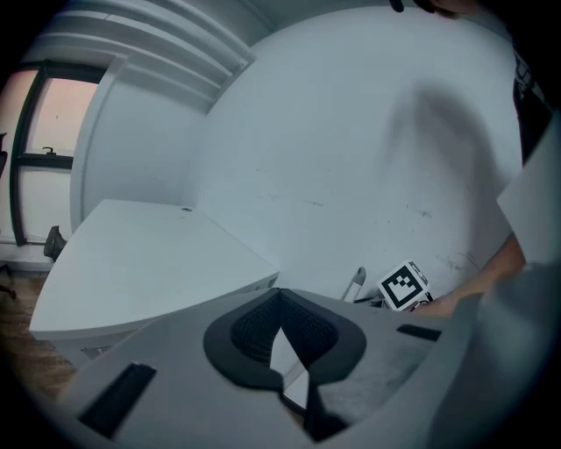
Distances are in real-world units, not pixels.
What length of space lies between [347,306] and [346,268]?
0.291 m

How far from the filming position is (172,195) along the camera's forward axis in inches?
41.31

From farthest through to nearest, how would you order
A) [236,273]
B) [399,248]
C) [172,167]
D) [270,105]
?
[172,167]
[270,105]
[236,273]
[399,248]

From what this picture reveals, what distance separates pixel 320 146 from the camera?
36.6 centimetres

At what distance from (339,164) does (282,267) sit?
36.2cm

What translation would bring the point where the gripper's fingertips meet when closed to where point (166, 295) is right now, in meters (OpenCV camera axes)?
(-0.237, 0.092, 0.085)

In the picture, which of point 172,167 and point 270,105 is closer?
point 270,105

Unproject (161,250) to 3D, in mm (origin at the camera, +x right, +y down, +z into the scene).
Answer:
(-357, 81, 314)

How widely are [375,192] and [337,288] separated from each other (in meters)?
0.270

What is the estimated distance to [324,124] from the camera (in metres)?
0.356

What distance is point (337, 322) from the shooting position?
0.058 m

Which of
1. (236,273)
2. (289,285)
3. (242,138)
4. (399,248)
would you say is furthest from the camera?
(242,138)

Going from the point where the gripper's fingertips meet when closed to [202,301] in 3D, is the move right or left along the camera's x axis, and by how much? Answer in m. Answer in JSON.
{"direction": "left", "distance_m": 0.168}

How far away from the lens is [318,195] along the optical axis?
368 millimetres

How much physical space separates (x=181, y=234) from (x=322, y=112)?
0.680 metres

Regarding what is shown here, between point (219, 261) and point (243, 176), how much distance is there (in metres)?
0.380

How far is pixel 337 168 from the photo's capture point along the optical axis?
337mm

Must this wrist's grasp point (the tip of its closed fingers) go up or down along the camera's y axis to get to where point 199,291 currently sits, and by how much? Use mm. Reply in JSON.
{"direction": "down", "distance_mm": 97}

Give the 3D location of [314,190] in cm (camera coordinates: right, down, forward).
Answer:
(9.8, -9.7, 37.6)

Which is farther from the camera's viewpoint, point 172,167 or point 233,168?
point 172,167

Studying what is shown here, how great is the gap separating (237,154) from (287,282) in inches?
24.45

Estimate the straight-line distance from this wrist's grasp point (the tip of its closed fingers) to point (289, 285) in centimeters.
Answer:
33.9

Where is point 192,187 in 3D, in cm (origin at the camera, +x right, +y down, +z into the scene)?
(-73.3, -30.2, 96.1)

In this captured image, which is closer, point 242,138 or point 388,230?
point 388,230

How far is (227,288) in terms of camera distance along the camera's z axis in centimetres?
28.9

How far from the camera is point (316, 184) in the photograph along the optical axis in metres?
0.372

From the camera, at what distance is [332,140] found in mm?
344
